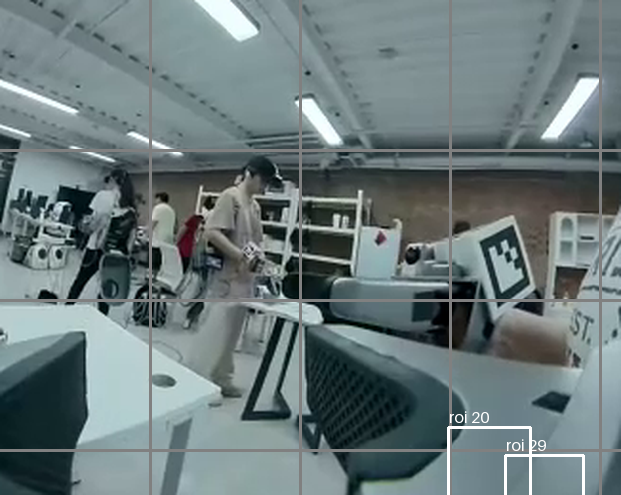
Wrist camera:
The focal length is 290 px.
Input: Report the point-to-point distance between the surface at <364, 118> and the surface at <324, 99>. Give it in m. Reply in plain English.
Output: The vector from the surface at <364, 118> to the surface at <324, 99> has a length of 0.71 m.
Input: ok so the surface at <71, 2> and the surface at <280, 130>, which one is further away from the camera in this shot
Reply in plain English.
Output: Of the two, the surface at <71, 2> and the surface at <280, 130>, the farther is the surface at <280, 130>.
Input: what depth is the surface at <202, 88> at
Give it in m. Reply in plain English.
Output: The depth at the surface at <202, 88> is 3.01 m.
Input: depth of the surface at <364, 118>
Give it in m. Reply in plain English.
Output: From the viewpoint of this photo, the surface at <364, 118> is 3.73 m away.
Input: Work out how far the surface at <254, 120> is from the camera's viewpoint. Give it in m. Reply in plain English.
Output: The estimated depth of the surface at <254, 120> from the camera is 3.96 m.
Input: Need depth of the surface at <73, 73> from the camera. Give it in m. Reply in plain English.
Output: Looking through the camera, the surface at <73, 73> is about 2.32 m away.
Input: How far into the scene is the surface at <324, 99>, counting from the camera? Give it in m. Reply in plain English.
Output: The depth at the surface at <324, 99> is 3.26 m.
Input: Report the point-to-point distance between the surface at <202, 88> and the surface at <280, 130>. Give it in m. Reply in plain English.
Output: Measured in 3D, the distance from the surface at <202, 88> to the surface at <280, 130> is 1.53 m.
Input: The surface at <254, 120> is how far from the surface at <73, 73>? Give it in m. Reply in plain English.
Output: The real-world distance between the surface at <73, 73> and the surface at <254, 120> is approximately 2.68 m.
